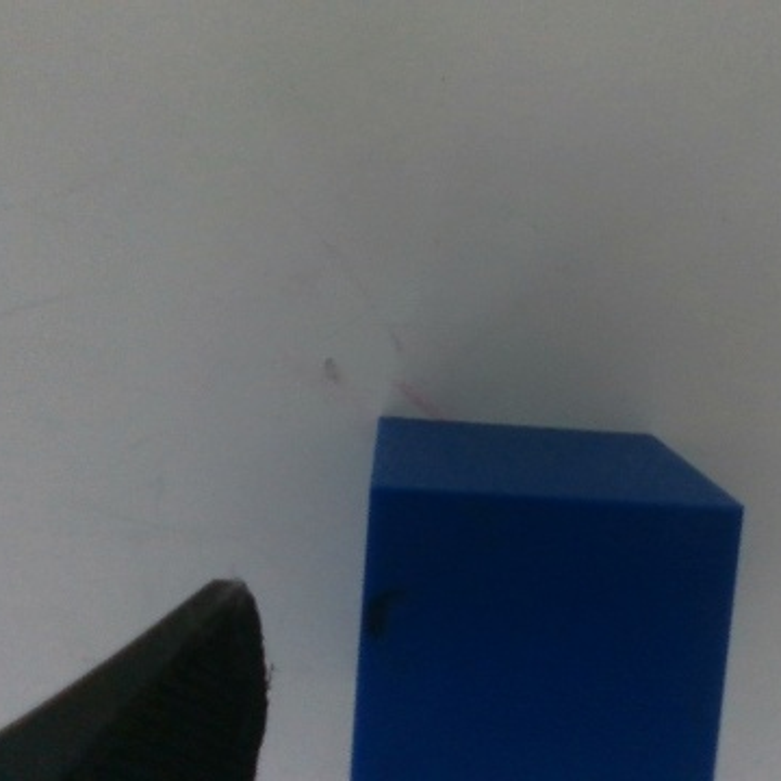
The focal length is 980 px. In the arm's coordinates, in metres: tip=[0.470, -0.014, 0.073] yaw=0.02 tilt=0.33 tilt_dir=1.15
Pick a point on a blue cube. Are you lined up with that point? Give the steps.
Blue cube: pixel (543, 597)
Going straight down, the gripper lands at: (543, 640)
Error right in the image ≈ -0.001 m
Error up in the image ≈ 0.006 m
Image right, in the arm's axes = (cos(yaw), sin(yaw)) = (cos(0.02), sin(0.02)) = (1.000, 0.020)
Image up, in the arm's axes = (-sin(yaw), cos(yaw)) = (-0.020, 1.000)
Move = error right · image right + error up · image up = -0.001 · (1.000, 0.020) + 0.006 · (-0.020, 1.000) = (-0.001, 0.006) m
Goal = tip + move = (0.470, -0.014) + (-0.001, 0.006) = (0.469, -0.008) m
Distance to move = √((-0.001)² + 0.006²) = 0.006 m
Lined up (within 0.02 m)? 0.006 < 0.02, so yes
